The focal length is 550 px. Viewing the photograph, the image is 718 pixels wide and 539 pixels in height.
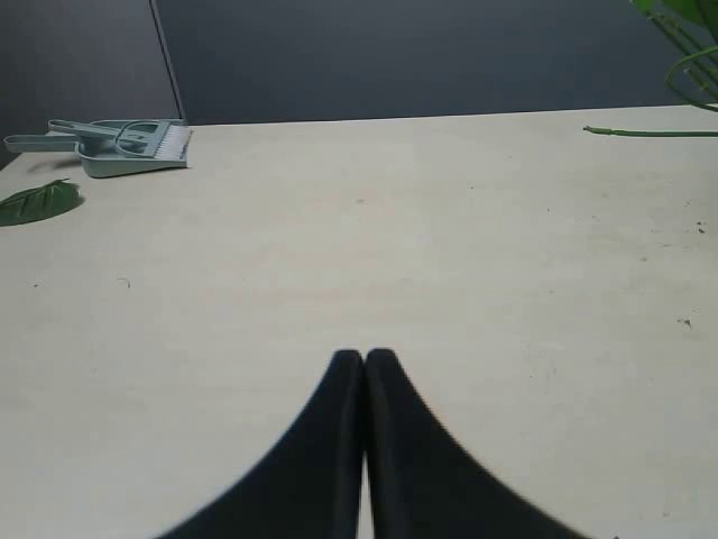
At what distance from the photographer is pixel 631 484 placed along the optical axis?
10.89 inches

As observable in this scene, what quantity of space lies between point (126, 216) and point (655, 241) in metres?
0.457

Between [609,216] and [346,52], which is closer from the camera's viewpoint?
[609,216]

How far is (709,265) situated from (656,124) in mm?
269

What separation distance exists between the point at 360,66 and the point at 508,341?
2.251ft

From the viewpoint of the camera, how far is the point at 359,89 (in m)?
0.955

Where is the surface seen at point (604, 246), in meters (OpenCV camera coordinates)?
(0.195, 0.002, 0.439)

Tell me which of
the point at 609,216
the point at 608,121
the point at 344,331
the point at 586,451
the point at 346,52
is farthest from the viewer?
the point at 346,52

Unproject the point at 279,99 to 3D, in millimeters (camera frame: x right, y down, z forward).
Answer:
(-137, -257, 983)

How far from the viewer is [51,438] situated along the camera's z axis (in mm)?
317

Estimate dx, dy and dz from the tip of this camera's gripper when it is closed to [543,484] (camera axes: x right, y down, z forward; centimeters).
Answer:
(9.2, 8.8, 15.9)

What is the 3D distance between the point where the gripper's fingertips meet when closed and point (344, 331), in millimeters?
257

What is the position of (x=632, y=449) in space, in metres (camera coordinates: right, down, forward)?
(0.144, 0.107, 0.292)

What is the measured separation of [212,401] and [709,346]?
0.308m

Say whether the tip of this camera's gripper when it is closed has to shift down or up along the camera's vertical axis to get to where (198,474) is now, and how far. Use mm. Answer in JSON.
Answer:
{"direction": "down", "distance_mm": 89}

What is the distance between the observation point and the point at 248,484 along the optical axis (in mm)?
70

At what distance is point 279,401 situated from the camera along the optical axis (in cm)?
32.9

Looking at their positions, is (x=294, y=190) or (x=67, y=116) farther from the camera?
(x=67, y=116)

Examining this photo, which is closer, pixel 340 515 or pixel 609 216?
pixel 340 515

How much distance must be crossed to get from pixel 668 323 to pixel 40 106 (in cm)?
102.9

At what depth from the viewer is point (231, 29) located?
92.3cm

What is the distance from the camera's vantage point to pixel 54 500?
285 millimetres

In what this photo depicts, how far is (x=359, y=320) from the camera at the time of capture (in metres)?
0.383

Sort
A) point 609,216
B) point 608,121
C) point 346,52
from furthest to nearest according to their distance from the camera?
point 346,52, point 608,121, point 609,216

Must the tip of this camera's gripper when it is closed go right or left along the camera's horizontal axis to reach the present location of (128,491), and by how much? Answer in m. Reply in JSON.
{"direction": "left", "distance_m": 0.119}

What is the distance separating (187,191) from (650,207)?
0.428m

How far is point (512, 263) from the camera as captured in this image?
0.428m
